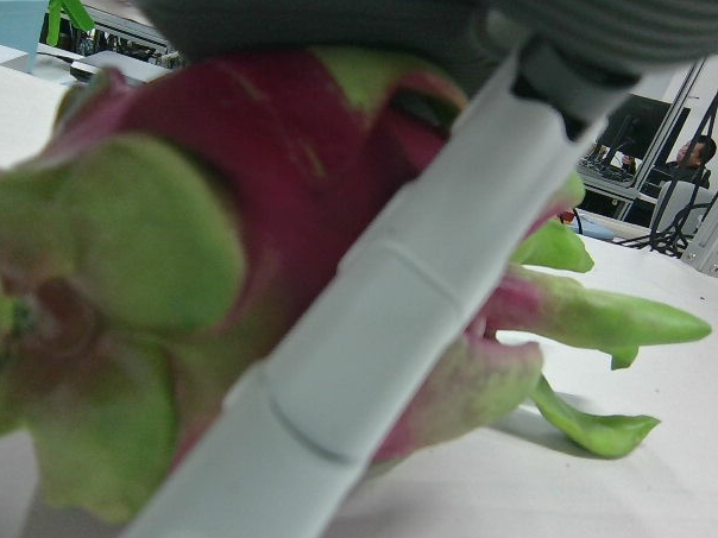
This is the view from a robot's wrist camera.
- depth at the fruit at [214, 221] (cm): 8
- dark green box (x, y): No dark green box visible.
